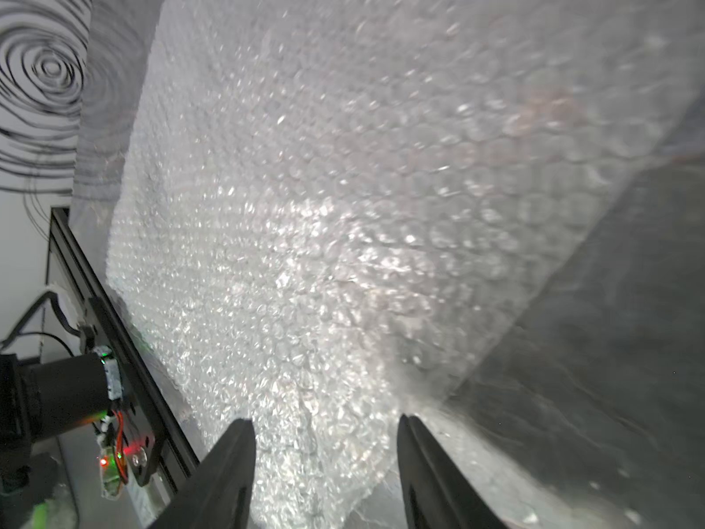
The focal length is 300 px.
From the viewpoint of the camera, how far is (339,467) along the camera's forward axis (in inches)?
5.79

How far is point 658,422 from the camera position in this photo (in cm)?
8.9

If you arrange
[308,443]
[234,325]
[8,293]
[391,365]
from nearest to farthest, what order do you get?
[391,365], [308,443], [234,325], [8,293]

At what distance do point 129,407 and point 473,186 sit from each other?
0.33 meters

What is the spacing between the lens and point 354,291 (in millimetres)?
139

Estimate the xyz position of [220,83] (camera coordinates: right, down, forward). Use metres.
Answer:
(-0.089, -0.112, 0.189)

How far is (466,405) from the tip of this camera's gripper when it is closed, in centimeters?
5.4

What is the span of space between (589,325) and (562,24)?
0.282 ft

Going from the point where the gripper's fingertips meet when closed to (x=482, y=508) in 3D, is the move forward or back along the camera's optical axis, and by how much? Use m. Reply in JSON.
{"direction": "back", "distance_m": 0.032}

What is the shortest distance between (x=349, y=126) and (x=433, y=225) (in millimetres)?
59

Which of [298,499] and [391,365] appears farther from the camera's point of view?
[298,499]

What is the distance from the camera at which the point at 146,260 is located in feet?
0.85

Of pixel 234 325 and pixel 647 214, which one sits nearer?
pixel 647 214

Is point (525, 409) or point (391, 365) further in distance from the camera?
point (391, 365)

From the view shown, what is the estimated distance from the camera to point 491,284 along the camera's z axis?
110mm

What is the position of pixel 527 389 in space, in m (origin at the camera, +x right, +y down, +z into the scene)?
(0.058, 0.039, 0.105)

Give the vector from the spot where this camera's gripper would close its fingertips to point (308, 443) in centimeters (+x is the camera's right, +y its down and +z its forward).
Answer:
(-1.6, 3.9, 6.2)

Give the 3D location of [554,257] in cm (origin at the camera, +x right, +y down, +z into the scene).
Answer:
(6.3, -0.2, 10.0)

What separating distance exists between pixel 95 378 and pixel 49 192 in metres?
0.35

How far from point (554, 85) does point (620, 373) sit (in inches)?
3.26

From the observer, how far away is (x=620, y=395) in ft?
0.31

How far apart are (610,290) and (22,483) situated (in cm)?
68.8

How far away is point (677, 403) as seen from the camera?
88 millimetres

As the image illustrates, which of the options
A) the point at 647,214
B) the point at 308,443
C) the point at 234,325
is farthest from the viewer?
the point at 234,325

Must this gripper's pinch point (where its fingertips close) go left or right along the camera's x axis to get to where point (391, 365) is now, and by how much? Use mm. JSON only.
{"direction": "right", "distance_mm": 25}

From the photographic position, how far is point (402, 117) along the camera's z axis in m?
0.12

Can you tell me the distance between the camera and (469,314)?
0.11 m
